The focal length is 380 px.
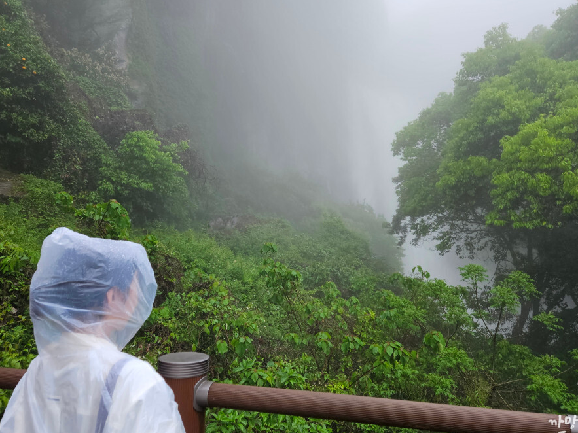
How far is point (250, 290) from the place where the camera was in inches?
263

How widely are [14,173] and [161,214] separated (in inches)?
128

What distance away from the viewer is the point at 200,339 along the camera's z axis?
345cm

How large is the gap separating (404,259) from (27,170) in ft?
66.5

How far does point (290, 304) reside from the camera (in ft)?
11.5

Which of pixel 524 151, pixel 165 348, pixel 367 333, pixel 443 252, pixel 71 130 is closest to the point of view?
pixel 165 348

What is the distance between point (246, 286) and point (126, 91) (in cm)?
931

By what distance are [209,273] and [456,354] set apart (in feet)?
14.6

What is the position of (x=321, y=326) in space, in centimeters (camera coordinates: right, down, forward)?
(32, 110, 374)

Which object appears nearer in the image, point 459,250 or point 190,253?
point 190,253

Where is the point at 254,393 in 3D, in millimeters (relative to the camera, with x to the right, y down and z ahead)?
(-81, 416, 882)

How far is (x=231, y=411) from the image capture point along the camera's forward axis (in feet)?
5.51

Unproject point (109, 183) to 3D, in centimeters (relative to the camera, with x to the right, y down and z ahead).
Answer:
(-385, -71, 812)

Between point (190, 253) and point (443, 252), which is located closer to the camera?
point (190, 253)

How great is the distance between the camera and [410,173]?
1236cm

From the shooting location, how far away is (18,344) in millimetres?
2767

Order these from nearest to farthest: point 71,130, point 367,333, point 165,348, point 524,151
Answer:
point 165,348 → point 367,333 → point 524,151 → point 71,130

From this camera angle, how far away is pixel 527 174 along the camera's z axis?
705 centimetres

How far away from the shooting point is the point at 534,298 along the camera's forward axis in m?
8.95

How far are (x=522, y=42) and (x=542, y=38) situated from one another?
1075 mm

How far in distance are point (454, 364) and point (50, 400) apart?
441 centimetres

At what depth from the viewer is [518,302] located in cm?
517

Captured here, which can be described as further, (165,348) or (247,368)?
(165,348)
